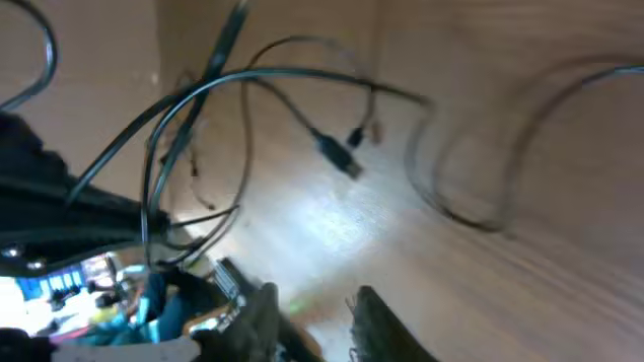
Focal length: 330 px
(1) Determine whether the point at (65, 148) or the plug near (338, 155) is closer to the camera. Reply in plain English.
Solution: Between the point at (65, 148) and the plug near (338, 155), the one closer to the camera is the plug near (338, 155).
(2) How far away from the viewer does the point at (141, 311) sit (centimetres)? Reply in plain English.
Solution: The point at (141, 311) lies at roughly 155.8 centimeters from the camera.
